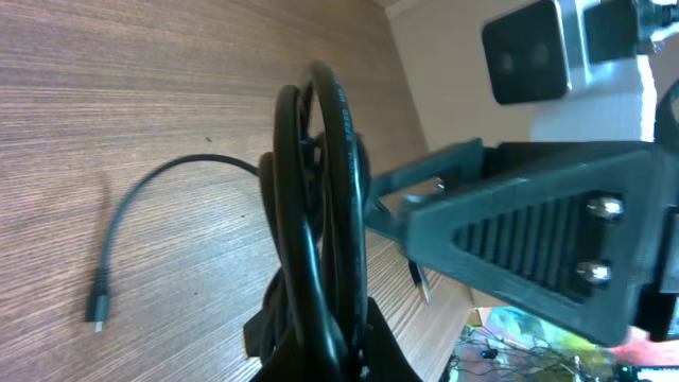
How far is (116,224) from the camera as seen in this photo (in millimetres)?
276

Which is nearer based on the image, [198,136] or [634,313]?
[634,313]

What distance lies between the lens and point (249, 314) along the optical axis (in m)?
0.354

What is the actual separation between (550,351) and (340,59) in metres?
2.402

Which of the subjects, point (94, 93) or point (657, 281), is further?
point (94, 93)

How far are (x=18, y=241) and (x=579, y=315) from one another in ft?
1.036

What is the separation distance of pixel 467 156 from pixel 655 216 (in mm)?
76

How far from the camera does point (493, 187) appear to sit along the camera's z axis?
10.4 centimetres

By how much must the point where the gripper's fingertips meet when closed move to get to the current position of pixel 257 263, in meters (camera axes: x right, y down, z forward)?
(-0.090, 0.045, 0.281)

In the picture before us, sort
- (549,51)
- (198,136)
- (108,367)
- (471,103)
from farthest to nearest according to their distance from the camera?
(471,103) → (198,136) → (108,367) → (549,51)

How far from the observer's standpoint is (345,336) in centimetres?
6.8

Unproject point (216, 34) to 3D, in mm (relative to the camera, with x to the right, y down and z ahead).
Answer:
(-146, -187, 405)

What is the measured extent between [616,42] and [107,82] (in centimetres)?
35.1

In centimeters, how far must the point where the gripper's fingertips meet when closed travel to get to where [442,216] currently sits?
4.2

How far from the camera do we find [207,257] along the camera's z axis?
1.088 feet

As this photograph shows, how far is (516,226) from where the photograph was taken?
0.107 m

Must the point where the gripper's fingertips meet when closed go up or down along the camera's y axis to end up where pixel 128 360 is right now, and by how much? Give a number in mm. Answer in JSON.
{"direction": "down", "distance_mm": 96}

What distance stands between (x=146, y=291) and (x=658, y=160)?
1.071 ft

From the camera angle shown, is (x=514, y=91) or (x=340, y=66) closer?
(x=514, y=91)

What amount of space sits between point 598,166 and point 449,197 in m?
0.047

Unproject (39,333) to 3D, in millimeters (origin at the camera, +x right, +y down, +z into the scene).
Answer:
(-199, 94, 226)

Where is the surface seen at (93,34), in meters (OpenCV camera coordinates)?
(-0.214, -0.137, 0.295)

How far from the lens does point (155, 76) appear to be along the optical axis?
13.04 inches

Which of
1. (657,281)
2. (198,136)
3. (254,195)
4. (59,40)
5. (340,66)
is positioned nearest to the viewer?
(657,281)

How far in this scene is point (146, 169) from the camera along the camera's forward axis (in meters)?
0.305

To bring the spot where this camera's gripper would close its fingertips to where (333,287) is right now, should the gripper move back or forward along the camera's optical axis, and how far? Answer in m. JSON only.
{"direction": "back", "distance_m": 0.025}

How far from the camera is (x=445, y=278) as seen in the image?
766 mm
